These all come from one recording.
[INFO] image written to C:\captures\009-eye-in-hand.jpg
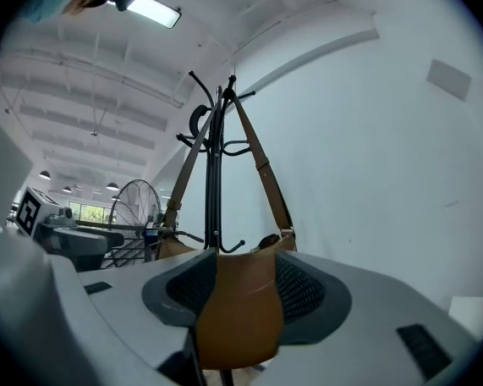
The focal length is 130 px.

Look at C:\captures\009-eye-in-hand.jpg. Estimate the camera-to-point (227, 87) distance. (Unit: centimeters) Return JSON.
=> {"estimate_cm": 29.4}
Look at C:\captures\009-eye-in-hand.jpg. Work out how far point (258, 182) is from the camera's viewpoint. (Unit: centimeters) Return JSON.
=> {"estimate_cm": 74.1}
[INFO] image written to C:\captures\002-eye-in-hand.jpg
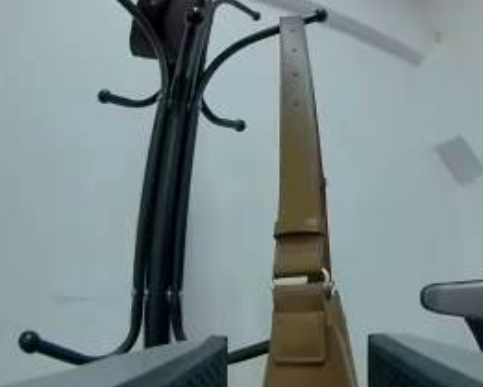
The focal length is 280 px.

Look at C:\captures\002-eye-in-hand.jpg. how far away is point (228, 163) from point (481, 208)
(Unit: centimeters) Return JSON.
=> {"estimate_cm": 105.6}
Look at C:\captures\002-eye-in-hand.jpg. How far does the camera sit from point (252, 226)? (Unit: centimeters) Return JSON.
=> {"estimate_cm": 74.3}
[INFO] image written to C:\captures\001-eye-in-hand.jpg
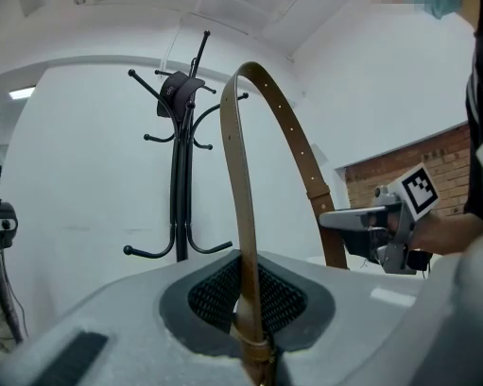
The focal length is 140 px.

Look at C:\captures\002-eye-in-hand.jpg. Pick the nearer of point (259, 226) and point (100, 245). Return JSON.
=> {"estimate": "point (100, 245)"}
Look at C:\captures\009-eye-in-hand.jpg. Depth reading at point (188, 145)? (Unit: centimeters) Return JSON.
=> {"estimate_cm": 35.8}
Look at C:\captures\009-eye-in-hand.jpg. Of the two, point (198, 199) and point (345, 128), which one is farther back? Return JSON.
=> {"estimate": "point (198, 199)"}
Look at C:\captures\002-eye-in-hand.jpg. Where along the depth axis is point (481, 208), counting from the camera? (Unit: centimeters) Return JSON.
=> {"estimate_cm": 90.3}
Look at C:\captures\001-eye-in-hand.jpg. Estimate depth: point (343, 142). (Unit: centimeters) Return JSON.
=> {"estimate_cm": 104.8}
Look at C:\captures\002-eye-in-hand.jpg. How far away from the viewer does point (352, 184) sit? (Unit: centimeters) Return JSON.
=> {"estimate_cm": 86.3}
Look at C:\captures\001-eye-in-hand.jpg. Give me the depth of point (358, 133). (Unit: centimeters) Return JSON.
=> {"estimate_cm": 92.9}
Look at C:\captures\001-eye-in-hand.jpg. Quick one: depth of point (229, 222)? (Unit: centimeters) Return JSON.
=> {"estimate_cm": 80.7}
